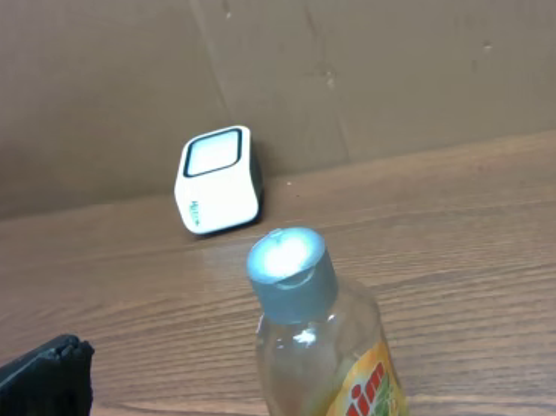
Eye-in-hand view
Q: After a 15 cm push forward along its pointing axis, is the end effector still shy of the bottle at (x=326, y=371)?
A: no
